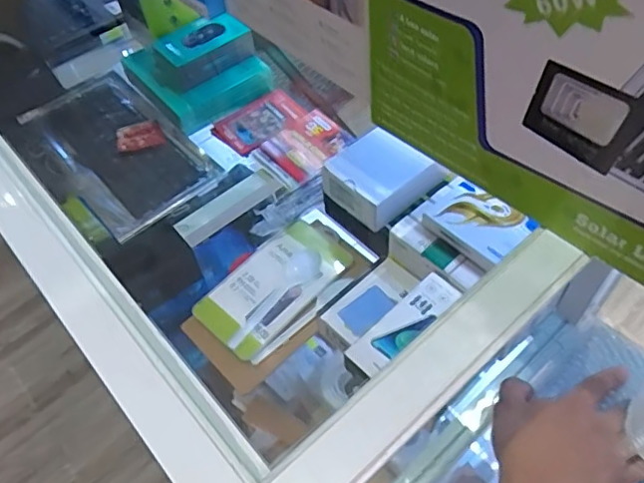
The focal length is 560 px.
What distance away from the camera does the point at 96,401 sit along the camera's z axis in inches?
54.55

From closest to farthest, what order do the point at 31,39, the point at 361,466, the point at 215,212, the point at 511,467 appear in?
1. the point at 361,466
2. the point at 511,467
3. the point at 215,212
4. the point at 31,39

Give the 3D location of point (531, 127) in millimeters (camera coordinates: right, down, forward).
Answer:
(106, -58, 285)

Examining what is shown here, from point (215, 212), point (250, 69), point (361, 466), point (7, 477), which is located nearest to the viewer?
point (361, 466)

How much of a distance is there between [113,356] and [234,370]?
268 millimetres

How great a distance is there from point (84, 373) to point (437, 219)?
120.8 centimetres

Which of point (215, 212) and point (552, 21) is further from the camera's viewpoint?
point (215, 212)

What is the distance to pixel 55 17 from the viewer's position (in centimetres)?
86.4

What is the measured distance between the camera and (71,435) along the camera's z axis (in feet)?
4.391

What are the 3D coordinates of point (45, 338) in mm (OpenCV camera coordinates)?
(-735, 258, 1496)

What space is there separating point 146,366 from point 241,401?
10.23 inches

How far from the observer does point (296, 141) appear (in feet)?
2.395

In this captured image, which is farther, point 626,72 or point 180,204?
point 180,204

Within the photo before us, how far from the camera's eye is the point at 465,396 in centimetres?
53.8

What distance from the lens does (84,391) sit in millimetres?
1401

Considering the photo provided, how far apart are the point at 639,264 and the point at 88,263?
31.4cm

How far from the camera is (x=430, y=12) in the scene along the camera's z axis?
289mm

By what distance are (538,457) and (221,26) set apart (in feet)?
2.104

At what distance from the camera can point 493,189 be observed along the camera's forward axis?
34.3 centimetres

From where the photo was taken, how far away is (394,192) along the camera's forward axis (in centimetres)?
57.1

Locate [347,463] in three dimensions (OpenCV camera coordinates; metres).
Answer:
(0.012, 0.104, 0.264)

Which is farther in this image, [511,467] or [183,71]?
[183,71]

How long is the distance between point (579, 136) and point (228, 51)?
59.9 cm
